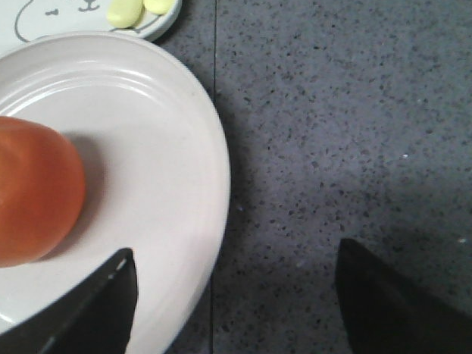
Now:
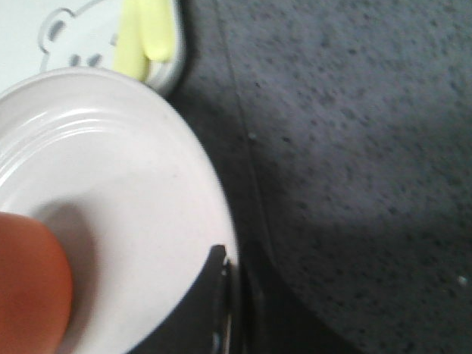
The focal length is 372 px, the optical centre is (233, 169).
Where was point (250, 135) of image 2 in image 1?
[217, 89]
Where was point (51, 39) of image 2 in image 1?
out of view
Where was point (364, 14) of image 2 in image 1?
[331, 24]
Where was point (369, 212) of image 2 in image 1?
[297, 165]
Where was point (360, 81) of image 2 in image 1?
[316, 69]
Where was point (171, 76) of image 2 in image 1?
[161, 27]
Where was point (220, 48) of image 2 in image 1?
[210, 18]
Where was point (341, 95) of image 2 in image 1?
[299, 76]
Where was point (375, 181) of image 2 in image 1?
[308, 143]
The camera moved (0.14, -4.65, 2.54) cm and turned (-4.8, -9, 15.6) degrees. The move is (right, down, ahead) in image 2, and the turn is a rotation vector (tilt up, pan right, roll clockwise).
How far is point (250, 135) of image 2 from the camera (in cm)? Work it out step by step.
In image 1: (217, 89)
Lens distortion: small
Corrected for the turn = (217, 89) rotated by (4.8, 9, -15.6) degrees = (249, 55)
Disparity in y = 55 - 135 = -80 px
Pixels from centre = 55 - 169 = -114 px
Depth = (focal length × move down - pixels from centre × move ahead) / disparity = (372 × (-4.65) - (-114) × 2.54) / (-80) = (-1729.8 - (-289.56)) / (-80) = -1440.24 / (-80) = 18.0 cm
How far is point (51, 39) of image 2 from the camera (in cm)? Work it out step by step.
In image 1: out of view, so can't triangulate
Depth by eye ≈ 27.3 cm
